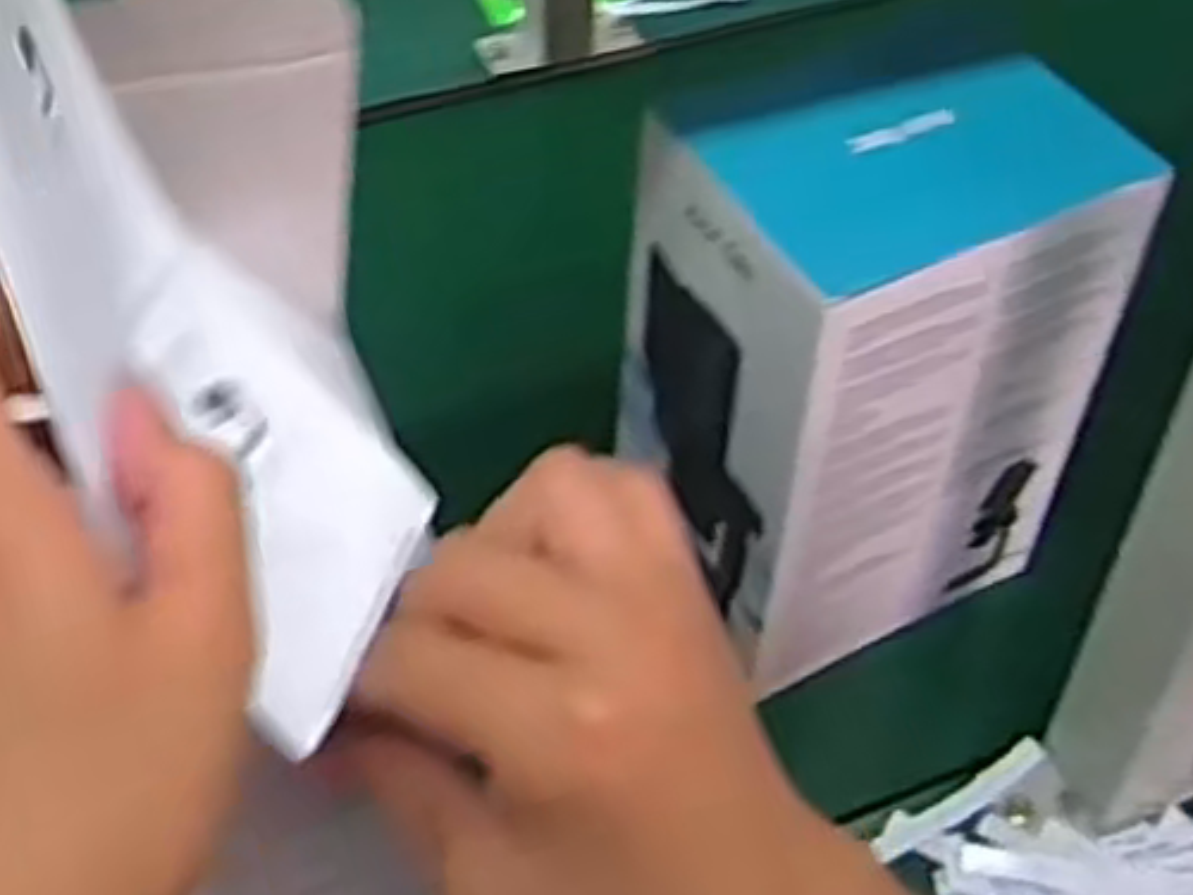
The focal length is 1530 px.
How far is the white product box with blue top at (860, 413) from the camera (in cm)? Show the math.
Endpoints: (831, 90), (827, 666)
Actual size: about 22.7 cm
Size in the image = sqrt((831 - 827)^2 + (666 - 90)^2) = 576 px
Distance from the camera = focal length * actual size / size in the image = 1530 * 22.7 / 576 = 60.3 cm
